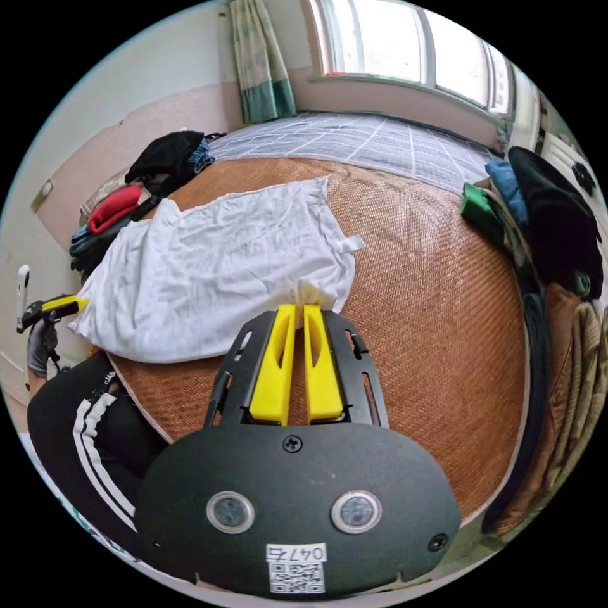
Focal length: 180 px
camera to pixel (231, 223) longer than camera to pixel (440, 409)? Yes
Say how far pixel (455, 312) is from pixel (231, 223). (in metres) It's about 0.480 m.
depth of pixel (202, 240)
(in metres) Looks like 0.348 m.
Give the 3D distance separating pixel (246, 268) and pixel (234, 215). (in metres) I'd say 0.193 m.
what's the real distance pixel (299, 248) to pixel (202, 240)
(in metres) It comes to 0.231 m.
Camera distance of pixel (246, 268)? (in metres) Close to 0.294 m.
